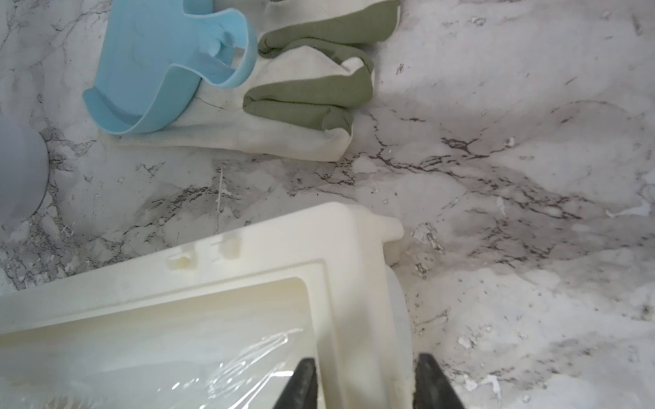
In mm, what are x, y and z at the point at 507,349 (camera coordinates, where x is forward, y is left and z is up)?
(138, -85, -63)

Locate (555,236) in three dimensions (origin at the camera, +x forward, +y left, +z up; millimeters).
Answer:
(130, -104, -14)

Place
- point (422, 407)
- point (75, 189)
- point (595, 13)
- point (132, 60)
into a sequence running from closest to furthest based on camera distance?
point (422, 407) < point (595, 13) < point (132, 60) < point (75, 189)

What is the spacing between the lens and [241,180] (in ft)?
0.718

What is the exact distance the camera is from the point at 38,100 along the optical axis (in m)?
0.352

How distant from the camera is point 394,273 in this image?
165mm

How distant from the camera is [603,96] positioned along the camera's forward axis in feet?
0.407

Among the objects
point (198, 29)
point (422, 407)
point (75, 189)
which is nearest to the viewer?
point (422, 407)

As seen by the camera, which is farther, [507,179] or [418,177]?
[418,177]

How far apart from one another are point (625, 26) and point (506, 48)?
0.047 metres

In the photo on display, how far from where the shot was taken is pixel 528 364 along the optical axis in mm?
133

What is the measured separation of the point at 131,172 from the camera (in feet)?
0.900

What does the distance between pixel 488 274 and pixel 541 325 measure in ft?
0.098

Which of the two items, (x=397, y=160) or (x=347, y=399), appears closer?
(x=347, y=399)

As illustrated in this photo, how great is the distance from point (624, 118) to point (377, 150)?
0.370ft

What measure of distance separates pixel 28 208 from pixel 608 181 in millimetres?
457

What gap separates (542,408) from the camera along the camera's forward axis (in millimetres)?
130

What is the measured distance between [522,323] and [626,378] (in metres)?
0.042

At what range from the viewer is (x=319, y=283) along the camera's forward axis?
104 millimetres

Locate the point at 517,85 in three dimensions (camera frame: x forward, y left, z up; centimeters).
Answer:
(14.1, -9.3, 5.4)

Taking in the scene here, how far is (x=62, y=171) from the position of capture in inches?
12.68

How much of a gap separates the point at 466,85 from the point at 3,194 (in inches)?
15.44
